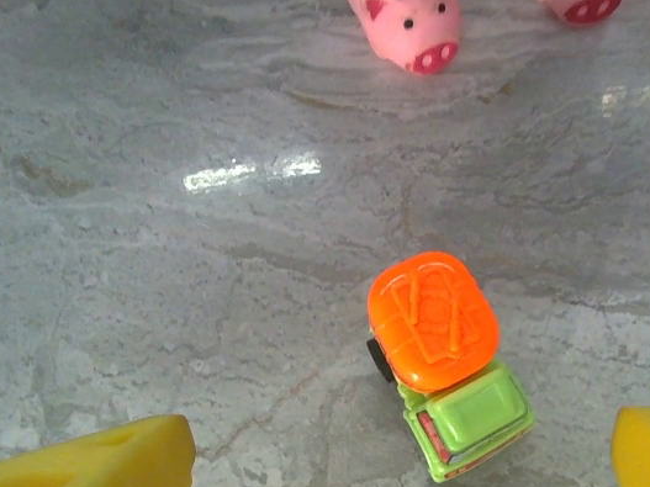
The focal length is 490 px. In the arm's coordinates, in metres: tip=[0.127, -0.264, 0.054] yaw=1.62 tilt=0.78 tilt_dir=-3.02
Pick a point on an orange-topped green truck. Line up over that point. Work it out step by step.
Orange-topped green truck: pixel (447, 360)
Where the gripper would land: (404, 434)
Offset right in the image ≈ 0.010 m
Offset up in the image ≈ 0.016 m
Image right, in the arm's axes = (cos(yaw), sin(yaw)) = (cos(1.62), sin(1.62)) = (-0.049, 0.999)
Image up, in the arm's axes = (-sin(yaw), cos(yaw)) = (-0.999, -0.049)
Move = offset right × image right + offset up × image up = 0.010 × (-0.049, 0.999) + 0.016 × (-0.999, -0.049) = (-0.016, 0.009) m
Goal = tip + move = (0.127, -0.264) + (-0.016, 0.009) = (0.111, -0.255) m
Length of the move = √((-0.016)² + 0.009²) = 0.018 m
Lined up before the move (within 0.02 m)? 0.018 < 0.02, so yes
